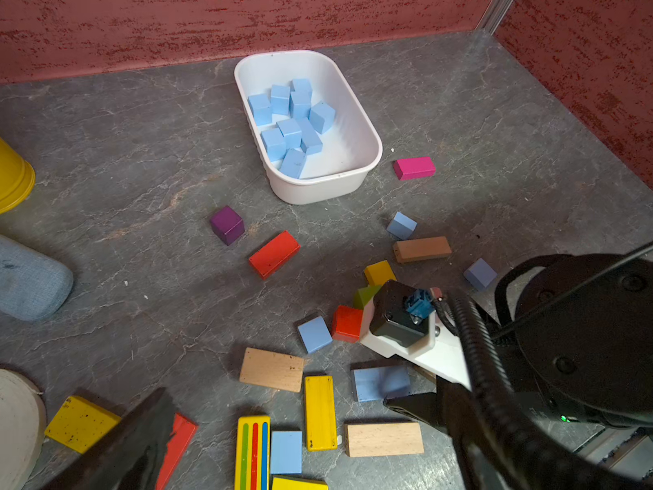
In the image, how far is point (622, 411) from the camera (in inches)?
4.24

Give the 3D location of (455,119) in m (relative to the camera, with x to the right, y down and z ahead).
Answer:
(0.245, -0.224, 0.541)

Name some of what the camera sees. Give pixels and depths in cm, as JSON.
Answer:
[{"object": "small blue block", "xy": [401, 225], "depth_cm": 37.9}, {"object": "brown block", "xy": [423, 248], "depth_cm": 38.0}]

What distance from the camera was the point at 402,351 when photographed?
19.2 cm

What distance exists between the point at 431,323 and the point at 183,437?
0.235 metres

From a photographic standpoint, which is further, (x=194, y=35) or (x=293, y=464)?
(x=194, y=35)

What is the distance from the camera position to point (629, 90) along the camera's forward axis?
57.0cm

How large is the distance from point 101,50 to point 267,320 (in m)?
0.501

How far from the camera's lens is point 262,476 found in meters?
0.230

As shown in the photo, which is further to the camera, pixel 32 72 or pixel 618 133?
pixel 618 133

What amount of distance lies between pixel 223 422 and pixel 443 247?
330 mm

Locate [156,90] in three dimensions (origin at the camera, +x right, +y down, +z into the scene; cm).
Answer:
(-28.4, -24.1, 43.8)

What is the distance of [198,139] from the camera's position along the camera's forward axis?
409 mm

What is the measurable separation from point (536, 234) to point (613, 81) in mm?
407

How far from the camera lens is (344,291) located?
0.348 meters

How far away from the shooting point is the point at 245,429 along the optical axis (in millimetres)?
241

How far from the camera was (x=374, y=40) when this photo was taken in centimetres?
62.7

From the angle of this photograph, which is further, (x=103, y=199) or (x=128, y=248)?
(x=103, y=199)
